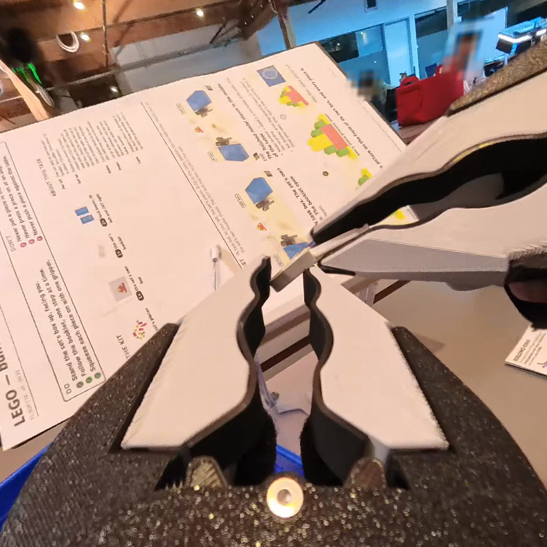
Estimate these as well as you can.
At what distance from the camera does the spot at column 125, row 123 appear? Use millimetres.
about 345 mm
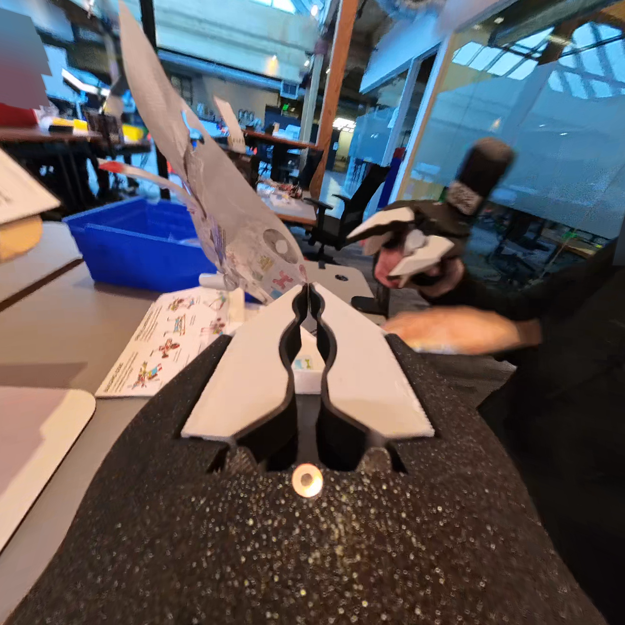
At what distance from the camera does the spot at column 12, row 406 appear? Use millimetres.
about 249 mm
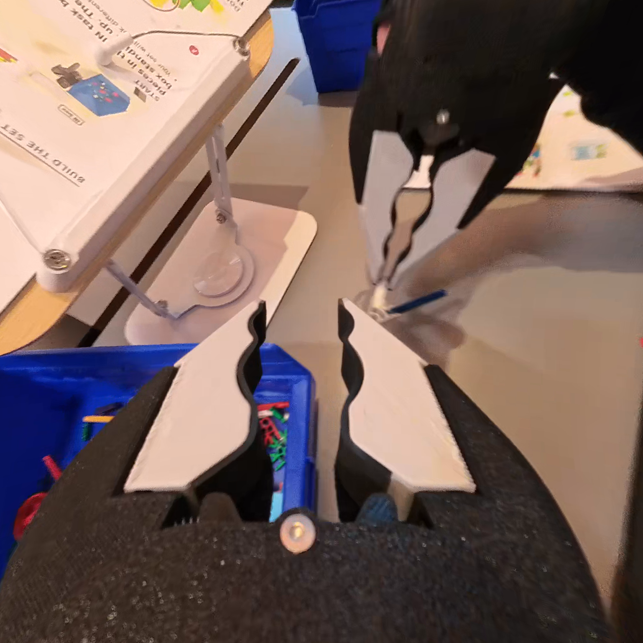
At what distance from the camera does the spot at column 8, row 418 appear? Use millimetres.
about 261 mm
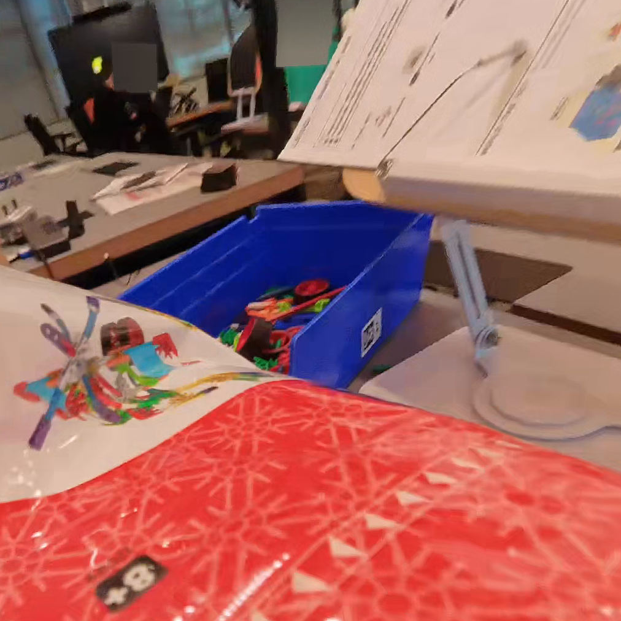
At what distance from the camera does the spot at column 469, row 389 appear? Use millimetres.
about 429 mm
